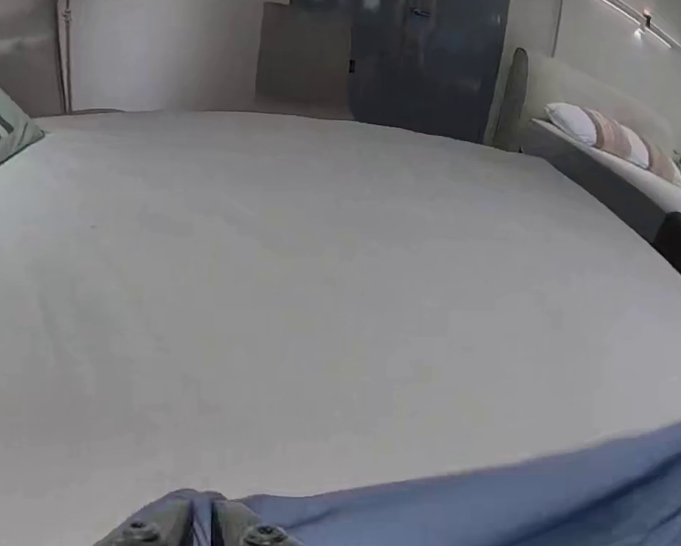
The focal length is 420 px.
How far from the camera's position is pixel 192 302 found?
0.36m

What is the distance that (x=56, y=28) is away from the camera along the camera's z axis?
173.4 cm

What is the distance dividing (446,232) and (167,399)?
0.46 metres

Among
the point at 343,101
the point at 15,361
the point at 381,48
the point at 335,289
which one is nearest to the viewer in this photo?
the point at 15,361

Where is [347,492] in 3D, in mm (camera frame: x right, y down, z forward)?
(10, 134, 239)

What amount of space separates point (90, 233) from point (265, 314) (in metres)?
0.25

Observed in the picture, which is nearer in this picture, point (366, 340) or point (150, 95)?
point (366, 340)

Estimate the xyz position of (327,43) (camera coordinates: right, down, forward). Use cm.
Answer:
(0.1, -95.0, 161.8)

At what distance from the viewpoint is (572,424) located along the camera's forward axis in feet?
1.11

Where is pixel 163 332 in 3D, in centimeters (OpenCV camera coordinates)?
(-14.5, 4.8, 32.1)

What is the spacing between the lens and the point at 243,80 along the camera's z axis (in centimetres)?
232.4

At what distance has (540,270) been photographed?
57.9cm

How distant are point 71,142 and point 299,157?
18.65 inches

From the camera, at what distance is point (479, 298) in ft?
1.54

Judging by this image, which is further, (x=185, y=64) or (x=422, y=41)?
(x=422, y=41)

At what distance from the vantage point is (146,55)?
81.04 inches

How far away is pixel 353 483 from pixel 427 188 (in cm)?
59.7

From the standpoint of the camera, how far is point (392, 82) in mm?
2615

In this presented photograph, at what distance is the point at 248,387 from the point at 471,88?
2.99 m

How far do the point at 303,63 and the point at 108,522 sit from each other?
176.7 centimetres

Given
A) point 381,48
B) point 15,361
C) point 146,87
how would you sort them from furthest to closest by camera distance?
point 381,48 > point 146,87 > point 15,361

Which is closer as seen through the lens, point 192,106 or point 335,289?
point 335,289

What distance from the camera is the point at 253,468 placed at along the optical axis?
240 mm
